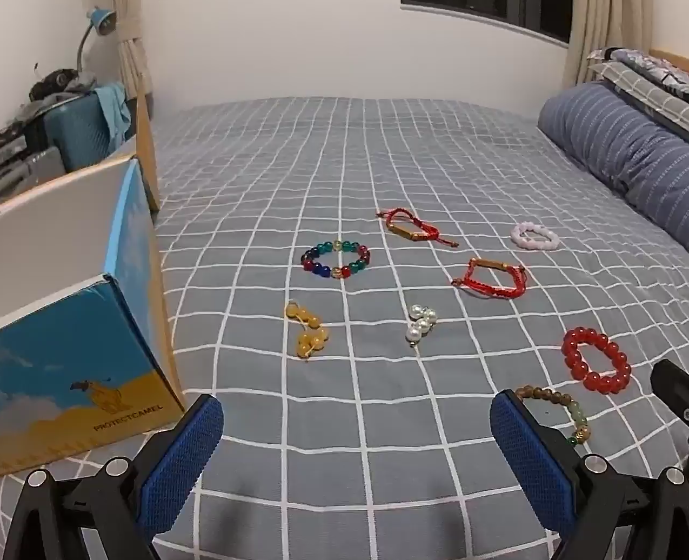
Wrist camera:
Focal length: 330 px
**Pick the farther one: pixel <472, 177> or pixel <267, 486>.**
Pixel <472, 177> is deeper.

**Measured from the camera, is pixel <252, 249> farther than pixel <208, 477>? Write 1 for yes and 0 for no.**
1

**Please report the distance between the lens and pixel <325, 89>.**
107.0 cm, roughly.

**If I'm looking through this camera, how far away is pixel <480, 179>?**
About 59.3 cm from the camera.

